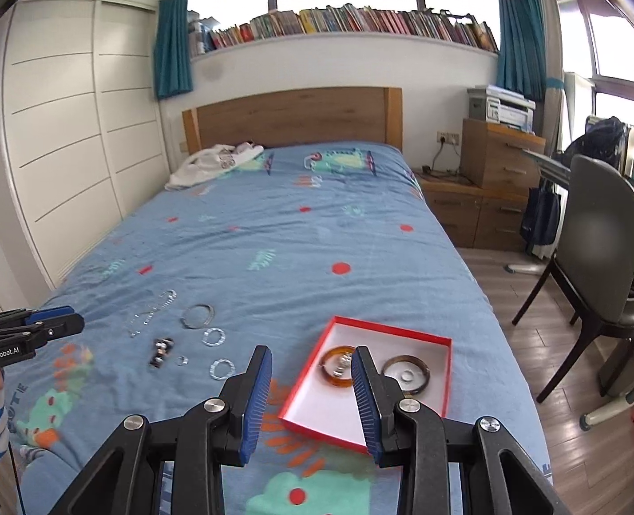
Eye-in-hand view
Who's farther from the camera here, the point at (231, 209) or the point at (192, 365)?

The farther one is the point at (231, 209).

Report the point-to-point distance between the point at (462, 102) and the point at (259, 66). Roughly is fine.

I'd say 1.4 m.

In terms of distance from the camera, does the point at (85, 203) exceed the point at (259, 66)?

Nope.

